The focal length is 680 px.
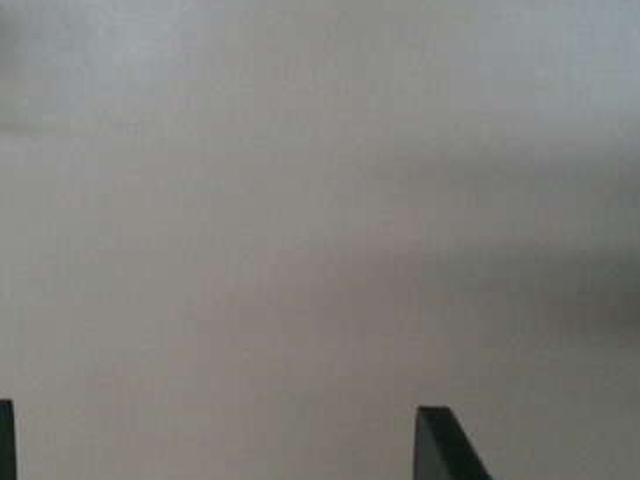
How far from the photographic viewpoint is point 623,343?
0.673 meters

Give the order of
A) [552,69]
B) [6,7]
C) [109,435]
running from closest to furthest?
1. [6,7]
2. [552,69]
3. [109,435]

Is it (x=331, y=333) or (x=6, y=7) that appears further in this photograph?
(x=331, y=333)

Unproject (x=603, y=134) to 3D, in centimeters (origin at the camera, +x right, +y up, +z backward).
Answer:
(25.2, 9.5, -62.5)

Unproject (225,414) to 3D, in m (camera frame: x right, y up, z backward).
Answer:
(-0.091, -0.166, -0.660)

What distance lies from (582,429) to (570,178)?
0.246 meters

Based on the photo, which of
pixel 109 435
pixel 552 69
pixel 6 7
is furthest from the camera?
pixel 109 435

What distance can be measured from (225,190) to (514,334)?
301 millimetres

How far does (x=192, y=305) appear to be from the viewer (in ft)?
2.072

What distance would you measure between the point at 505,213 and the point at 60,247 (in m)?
0.407

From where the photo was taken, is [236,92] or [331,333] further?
[331,333]

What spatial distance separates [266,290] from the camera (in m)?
0.634

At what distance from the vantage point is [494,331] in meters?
0.660

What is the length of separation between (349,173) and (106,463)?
1.200 ft

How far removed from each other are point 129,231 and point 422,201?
268mm

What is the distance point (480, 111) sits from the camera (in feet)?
2.004

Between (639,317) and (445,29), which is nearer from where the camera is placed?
(445,29)

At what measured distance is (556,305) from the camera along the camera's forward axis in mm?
659

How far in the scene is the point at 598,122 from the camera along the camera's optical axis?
62.2cm

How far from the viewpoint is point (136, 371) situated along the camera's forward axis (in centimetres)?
64.3

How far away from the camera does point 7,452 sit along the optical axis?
0.147m

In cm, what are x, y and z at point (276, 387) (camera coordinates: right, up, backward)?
(-4.2, -13.9, -65.7)

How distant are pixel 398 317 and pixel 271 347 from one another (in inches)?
4.77
